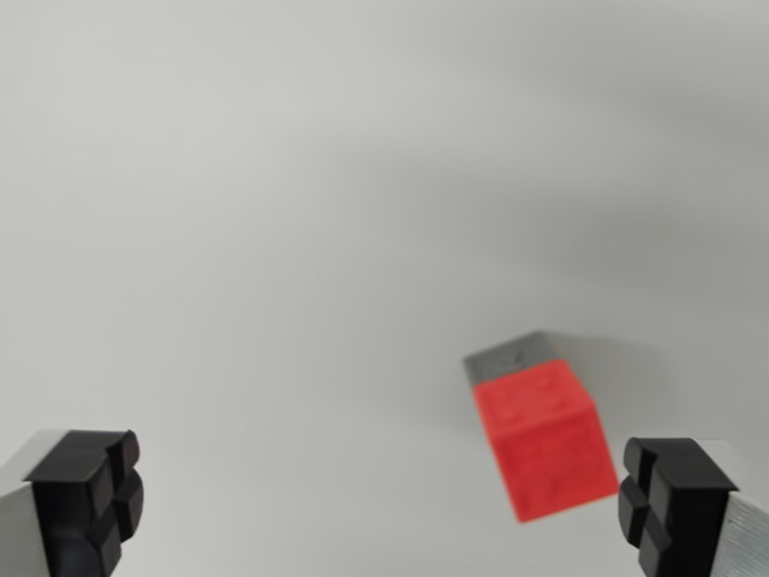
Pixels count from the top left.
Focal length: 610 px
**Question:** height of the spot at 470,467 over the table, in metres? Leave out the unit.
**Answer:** 0.000

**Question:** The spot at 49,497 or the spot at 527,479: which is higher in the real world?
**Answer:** spot at 49,497

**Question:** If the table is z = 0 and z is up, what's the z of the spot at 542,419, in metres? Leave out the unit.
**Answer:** 0.106

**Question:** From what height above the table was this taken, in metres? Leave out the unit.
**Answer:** 0.373

